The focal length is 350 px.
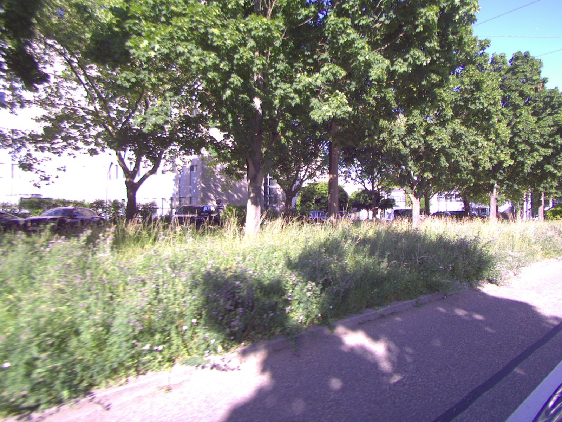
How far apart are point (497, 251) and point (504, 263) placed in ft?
2.59

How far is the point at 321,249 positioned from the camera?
18.8 feet

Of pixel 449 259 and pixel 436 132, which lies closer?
pixel 449 259

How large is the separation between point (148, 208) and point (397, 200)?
120ft

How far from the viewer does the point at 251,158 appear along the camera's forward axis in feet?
41.3

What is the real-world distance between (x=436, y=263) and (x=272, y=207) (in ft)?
103

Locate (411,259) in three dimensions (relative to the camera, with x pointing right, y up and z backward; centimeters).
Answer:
(234, -82, -616)

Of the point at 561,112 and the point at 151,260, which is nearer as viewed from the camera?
the point at 151,260

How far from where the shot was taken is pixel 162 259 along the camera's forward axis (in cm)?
500

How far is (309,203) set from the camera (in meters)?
45.6

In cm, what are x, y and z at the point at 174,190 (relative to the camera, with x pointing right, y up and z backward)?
(-1146, 209, -3816)

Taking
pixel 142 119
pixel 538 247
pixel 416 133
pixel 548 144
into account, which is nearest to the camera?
pixel 142 119

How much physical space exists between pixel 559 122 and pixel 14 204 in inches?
1522

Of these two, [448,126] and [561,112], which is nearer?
[448,126]

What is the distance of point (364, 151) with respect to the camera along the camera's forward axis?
1949 centimetres

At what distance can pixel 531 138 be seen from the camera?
79.2 ft

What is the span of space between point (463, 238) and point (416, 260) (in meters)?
1.89

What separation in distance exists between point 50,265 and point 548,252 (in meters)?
12.3

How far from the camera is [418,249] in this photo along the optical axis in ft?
19.9

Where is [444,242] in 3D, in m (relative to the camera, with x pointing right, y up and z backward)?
(3.52, -0.65, -7.36)

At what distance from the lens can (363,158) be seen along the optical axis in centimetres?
1842

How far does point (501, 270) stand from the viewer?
6705 mm

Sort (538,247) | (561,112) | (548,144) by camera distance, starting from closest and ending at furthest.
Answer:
(538,247), (561,112), (548,144)
